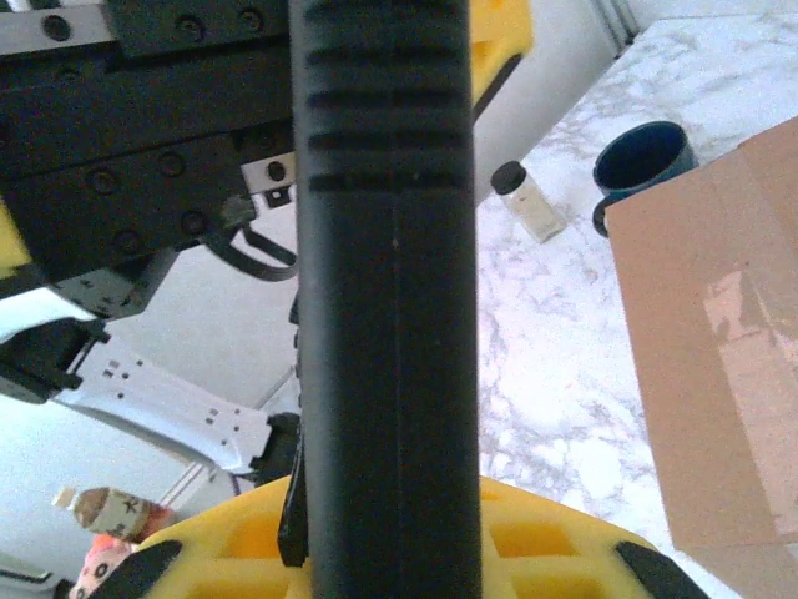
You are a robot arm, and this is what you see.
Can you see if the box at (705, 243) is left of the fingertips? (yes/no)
No.
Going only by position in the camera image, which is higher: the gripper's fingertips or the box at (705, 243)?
The box at (705, 243).
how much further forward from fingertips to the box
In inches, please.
8.1
